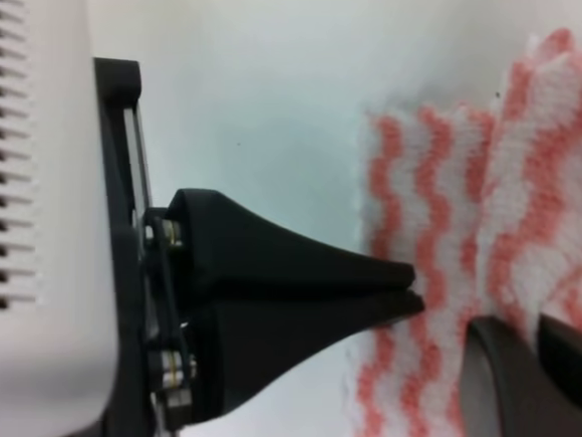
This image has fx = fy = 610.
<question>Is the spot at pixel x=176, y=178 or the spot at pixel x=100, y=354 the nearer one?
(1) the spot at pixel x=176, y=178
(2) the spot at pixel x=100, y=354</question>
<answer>(2) the spot at pixel x=100, y=354</answer>
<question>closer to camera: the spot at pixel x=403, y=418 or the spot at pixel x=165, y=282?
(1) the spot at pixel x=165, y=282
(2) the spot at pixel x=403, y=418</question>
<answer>(1) the spot at pixel x=165, y=282</answer>
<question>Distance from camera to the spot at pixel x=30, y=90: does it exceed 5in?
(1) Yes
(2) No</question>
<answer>(2) No</answer>
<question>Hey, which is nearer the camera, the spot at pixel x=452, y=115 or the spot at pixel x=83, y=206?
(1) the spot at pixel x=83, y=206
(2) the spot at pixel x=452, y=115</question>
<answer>(1) the spot at pixel x=83, y=206</answer>
